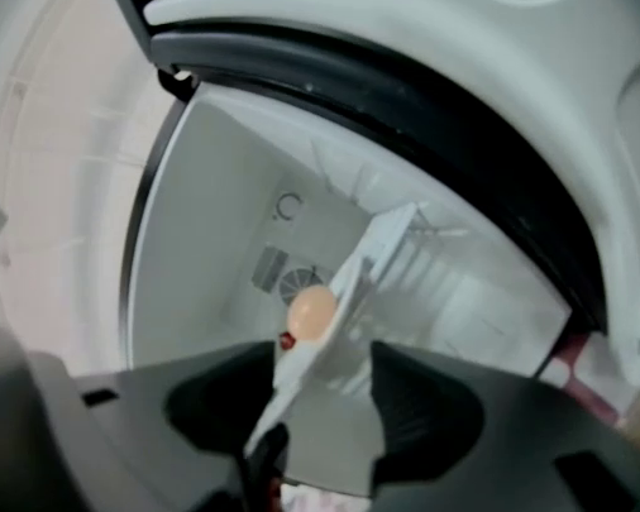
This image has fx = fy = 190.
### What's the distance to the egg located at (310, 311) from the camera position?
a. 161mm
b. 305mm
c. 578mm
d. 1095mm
a.

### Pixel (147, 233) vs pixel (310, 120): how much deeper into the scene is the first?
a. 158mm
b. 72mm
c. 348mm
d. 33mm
d.

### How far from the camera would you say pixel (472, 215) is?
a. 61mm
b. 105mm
b.

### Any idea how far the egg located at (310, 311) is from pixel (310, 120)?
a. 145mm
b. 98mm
a.

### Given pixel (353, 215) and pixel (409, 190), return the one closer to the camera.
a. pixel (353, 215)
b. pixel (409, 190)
b.

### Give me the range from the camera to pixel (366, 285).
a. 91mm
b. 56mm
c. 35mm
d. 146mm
d.

